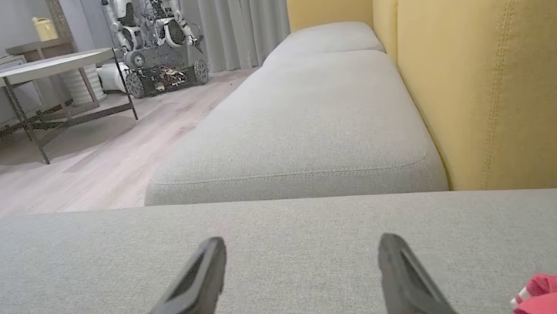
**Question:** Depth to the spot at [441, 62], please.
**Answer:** Looks like 72.7 centimetres.

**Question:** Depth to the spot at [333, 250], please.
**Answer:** Looks like 35.1 centimetres.

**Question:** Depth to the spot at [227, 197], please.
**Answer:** Looks like 67.5 centimetres.

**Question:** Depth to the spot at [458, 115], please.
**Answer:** Looks like 61.0 centimetres.

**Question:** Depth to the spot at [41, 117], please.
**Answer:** Looks like 287.7 centimetres.

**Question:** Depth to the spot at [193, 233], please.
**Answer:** Looks like 43.5 centimetres.

